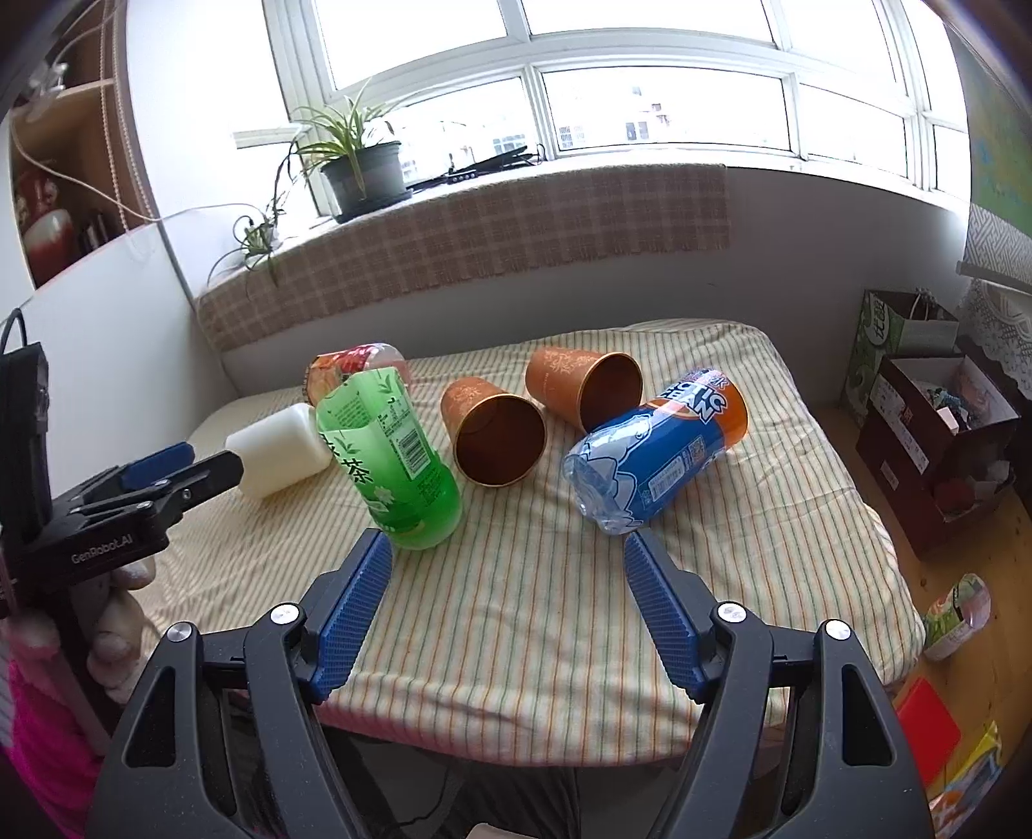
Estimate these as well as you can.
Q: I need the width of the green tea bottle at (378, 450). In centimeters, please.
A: Around 5.2 cm, I'd say.
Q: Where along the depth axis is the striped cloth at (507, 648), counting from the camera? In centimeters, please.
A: About 20.5 cm from the camera.
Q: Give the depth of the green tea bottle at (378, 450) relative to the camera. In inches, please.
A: The depth is 8.5 in.
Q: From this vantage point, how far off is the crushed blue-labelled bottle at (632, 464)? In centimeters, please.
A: I'd say 21.3 cm.
